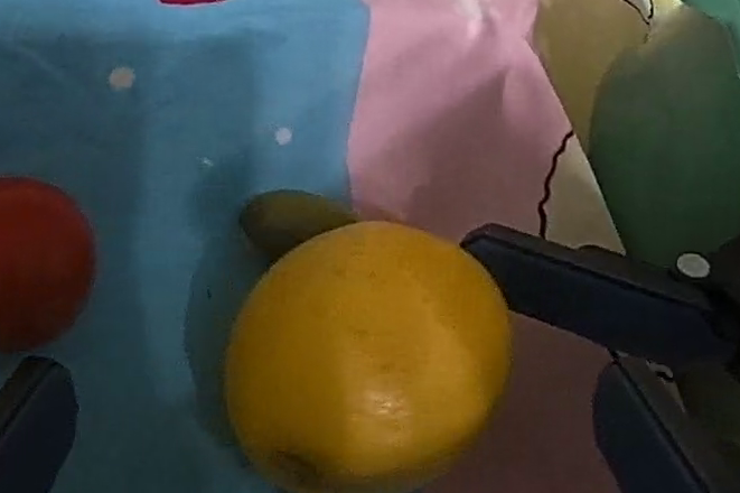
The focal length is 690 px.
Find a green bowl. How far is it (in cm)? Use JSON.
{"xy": [701, 129], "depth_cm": 16.4}
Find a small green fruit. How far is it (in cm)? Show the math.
Pixel: (289, 221)
Edges: (247, 238), (327, 198)
Apparent size = √((327 - 247)² + (238 - 198)²) = 89 px
True size ≈ 2.0 cm
Depth = focal length × true size / apparent size = 690 × 2.0 / 89 = 15.5 cm
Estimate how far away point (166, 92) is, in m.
0.142
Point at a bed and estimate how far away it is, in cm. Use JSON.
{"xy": [119, 73], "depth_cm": 13.5}
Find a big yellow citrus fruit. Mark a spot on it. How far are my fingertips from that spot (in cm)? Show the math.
Where the fingertips would meet: pixel (343, 356), depth ≈ 13.1 cm
Big yellow citrus fruit: pixel (367, 361), depth ≈ 10.7 cm
Ahead = object depth - fingertip depth = 10.7 - 13.1 = -2.4 cm
Right of the fingertips ≈ 0.4 cm
Down from the fingertips ≈ -0.5 cm
Straight-line distance = √(ahead² + right² + down²) = √((-2.4)² + 0.4² + (-0.5)²) = 2.5 cm
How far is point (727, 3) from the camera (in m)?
0.168
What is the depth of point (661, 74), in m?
0.188
